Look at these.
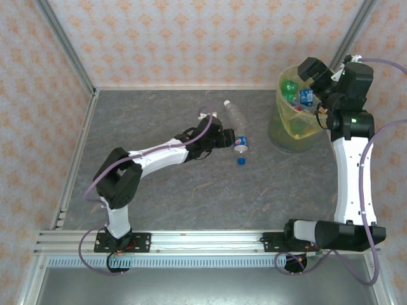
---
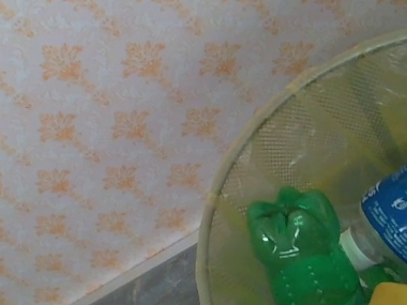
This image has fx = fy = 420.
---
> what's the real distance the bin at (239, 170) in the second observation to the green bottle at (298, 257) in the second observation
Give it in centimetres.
About 7.4 cm
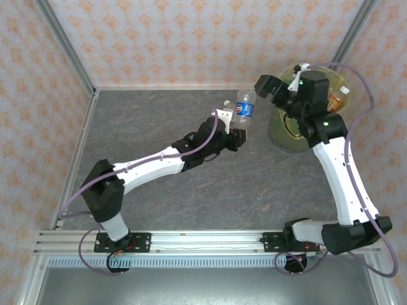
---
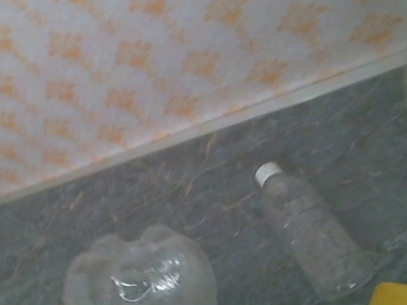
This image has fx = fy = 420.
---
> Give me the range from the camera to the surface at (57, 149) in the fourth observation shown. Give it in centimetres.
About 75.4 cm
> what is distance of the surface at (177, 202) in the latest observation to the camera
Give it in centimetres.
About 61.4 cm
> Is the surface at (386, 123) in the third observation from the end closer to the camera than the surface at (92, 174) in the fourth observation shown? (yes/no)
Yes
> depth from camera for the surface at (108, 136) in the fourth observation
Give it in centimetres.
About 72.1 cm
